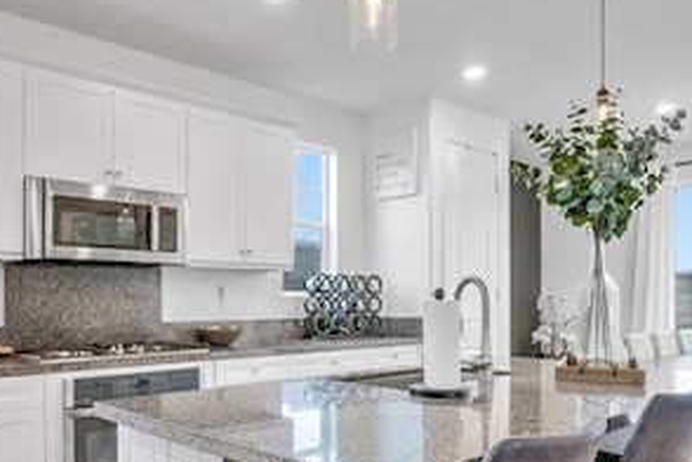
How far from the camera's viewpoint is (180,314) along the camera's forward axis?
4.07 meters

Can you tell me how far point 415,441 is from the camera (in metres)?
1.29

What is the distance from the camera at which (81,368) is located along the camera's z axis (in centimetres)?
292

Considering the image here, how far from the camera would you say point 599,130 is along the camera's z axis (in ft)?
8.05

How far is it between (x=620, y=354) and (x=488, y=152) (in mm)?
3136

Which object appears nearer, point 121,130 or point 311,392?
point 311,392

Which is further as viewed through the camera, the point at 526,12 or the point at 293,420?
the point at 526,12

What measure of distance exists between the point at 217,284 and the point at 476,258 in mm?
2226

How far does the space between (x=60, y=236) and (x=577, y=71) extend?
343cm

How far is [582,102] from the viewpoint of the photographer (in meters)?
5.17

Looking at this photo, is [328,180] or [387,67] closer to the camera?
[387,67]

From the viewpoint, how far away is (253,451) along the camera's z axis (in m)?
1.21

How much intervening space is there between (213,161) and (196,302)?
930mm

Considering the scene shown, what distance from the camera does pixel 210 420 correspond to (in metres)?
1.49

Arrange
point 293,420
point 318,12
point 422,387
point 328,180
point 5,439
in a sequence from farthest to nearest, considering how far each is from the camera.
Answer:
1. point 328,180
2. point 318,12
3. point 5,439
4. point 422,387
5. point 293,420

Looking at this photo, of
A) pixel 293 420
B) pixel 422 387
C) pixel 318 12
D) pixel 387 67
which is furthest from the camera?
pixel 387 67

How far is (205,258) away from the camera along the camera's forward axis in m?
3.93

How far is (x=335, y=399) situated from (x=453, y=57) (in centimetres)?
295

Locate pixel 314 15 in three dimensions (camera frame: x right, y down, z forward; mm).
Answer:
(-181, -1127, 3565)

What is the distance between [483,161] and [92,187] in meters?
3.30

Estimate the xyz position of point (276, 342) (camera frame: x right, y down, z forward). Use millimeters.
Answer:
(-498, 802, 4433)

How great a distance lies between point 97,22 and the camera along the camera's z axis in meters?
3.59

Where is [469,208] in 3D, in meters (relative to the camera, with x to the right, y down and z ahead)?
(0.99, -0.15, 5.30)
